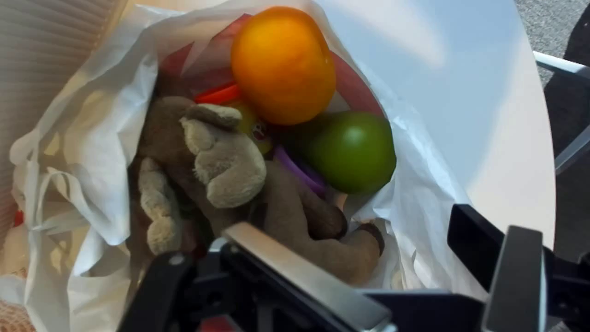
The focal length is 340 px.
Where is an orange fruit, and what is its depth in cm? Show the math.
Location: (284, 64)
Opposite edges: (238, 88), (327, 45)
Apparent size = sqrt((327 - 238)^2 + (88 - 45)^2) = 99 px
Physical size ≈ 6.2 cm
Depth = focal length * physical size / apparent size = 340 * 6.2 / 99 = 21.3 cm
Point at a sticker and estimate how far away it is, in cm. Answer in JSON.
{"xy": [253, 127], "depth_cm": 24.0}
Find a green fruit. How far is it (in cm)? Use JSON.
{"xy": [355, 155], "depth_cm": 23.4}
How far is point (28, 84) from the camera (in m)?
0.20
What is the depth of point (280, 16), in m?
0.20
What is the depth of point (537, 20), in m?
1.12
